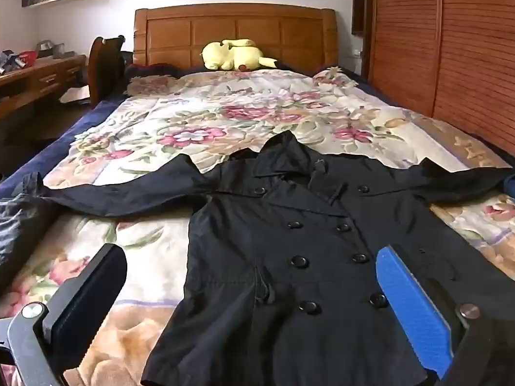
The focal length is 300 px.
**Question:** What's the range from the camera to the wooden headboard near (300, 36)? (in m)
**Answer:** Its depth is about 1.866 m.

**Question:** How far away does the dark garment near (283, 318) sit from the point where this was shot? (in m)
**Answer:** Roughly 0.289 m.

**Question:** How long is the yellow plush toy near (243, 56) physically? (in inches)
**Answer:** That's around 14.1 in.

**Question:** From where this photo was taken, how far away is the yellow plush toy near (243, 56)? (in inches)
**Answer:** Estimated at 67.0 in.

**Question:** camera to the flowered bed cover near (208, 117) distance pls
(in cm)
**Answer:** 106.7 cm or so.

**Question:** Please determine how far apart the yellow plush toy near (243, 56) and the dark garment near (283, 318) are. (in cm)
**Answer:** I get 162.7 cm.

